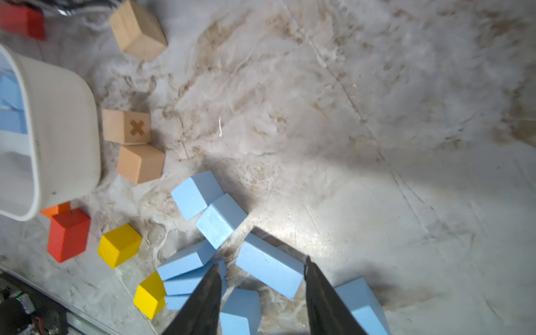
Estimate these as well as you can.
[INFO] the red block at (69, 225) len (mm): 65
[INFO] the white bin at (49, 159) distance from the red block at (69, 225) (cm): 11.4
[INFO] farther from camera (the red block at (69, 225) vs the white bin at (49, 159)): red block
